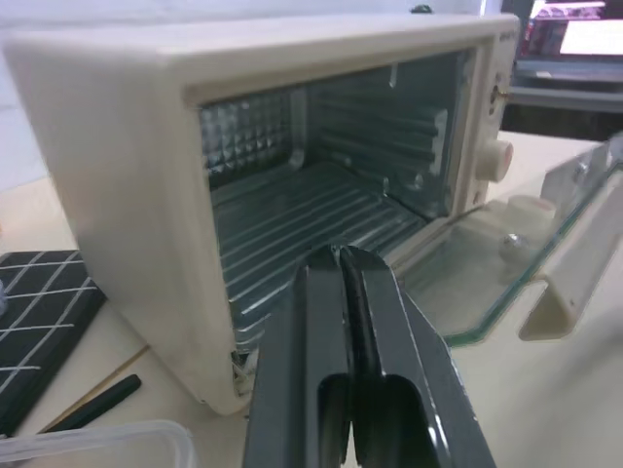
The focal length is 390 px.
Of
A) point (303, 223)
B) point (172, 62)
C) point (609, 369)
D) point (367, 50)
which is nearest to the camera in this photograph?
point (172, 62)

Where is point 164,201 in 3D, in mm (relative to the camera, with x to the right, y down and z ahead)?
(-54, -12, 139)

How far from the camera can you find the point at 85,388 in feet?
0.786

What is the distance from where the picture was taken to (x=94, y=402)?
227mm

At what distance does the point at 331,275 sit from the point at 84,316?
0.280 m

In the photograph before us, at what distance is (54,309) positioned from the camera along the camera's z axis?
11.42 inches

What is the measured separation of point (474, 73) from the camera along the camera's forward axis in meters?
0.259

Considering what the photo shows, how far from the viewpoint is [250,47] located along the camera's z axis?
125mm

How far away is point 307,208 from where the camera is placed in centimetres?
36.5

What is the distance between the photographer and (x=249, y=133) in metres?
0.412

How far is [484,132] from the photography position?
29.2 centimetres

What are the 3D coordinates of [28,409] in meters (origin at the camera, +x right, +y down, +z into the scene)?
(-0.170, 0.104, 0.228)

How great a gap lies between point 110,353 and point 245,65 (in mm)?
229

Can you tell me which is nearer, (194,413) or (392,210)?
(194,413)

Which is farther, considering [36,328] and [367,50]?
[36,328]

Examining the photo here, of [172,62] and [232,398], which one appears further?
[232,398]

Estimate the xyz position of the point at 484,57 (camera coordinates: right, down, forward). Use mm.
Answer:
(117, -121, 256)

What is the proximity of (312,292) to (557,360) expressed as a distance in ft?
0.784

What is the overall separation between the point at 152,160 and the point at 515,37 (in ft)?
0.881

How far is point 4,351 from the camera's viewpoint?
257mm

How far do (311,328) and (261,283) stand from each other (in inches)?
8.43

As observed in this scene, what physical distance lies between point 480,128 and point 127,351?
303 mm

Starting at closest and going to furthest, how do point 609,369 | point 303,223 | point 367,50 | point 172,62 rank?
point 172,62 → point 367,50 → point 609,369 → point 303,223
